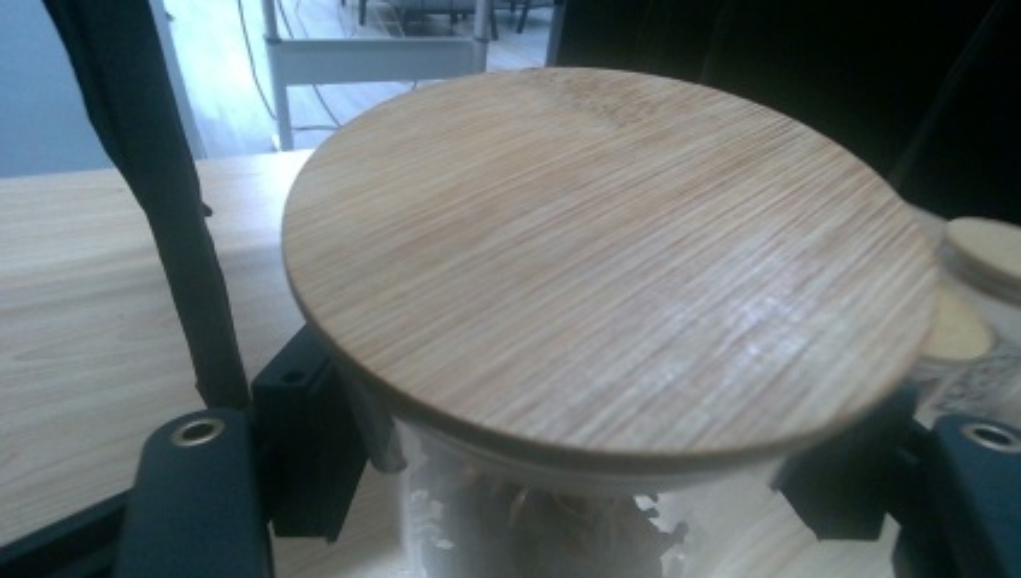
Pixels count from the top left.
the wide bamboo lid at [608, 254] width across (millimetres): 76
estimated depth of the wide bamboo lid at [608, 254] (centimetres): 6.4
